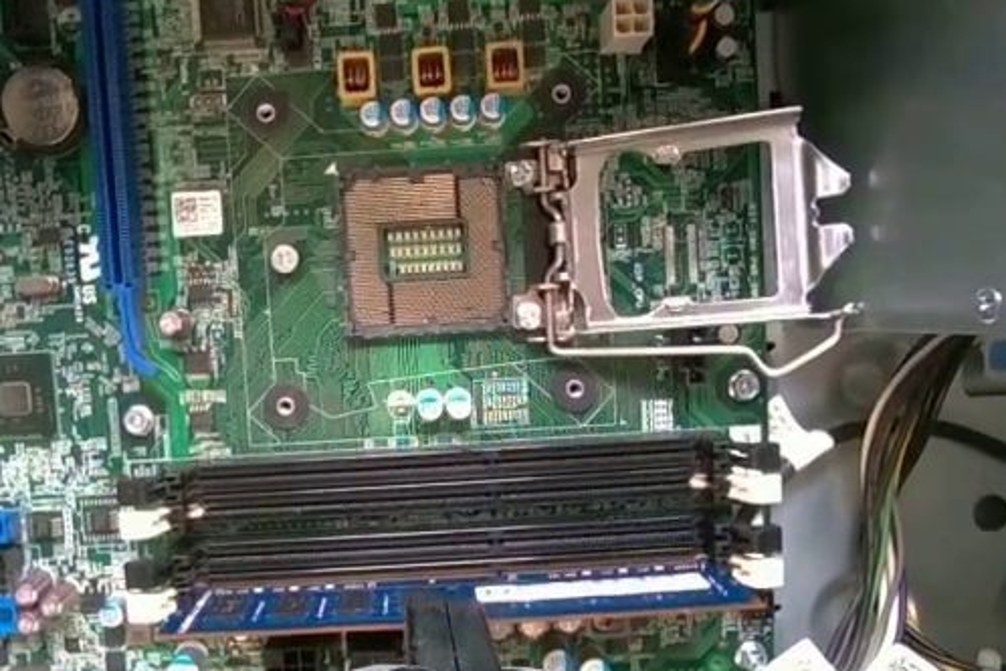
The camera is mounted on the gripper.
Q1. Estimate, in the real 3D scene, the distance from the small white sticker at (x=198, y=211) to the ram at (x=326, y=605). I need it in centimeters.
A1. 10cm

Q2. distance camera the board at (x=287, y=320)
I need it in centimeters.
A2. 21cm

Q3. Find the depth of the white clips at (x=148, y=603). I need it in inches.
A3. 8in

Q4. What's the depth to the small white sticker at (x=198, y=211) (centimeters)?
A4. 21cm

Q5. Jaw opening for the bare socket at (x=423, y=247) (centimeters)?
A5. 4cm

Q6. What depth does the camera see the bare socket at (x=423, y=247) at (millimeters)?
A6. 204mm

